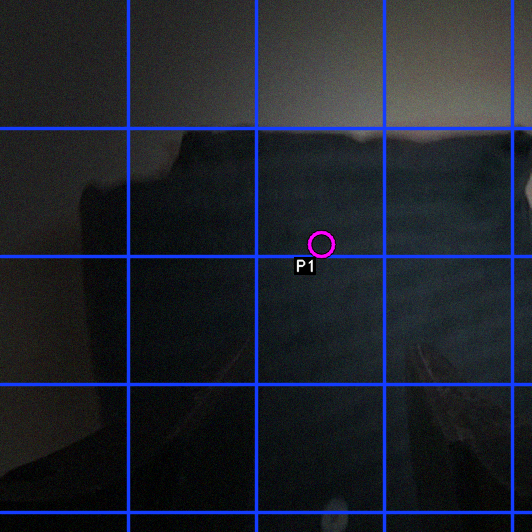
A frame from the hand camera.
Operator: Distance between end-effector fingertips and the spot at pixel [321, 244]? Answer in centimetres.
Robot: Around 9.7 cm
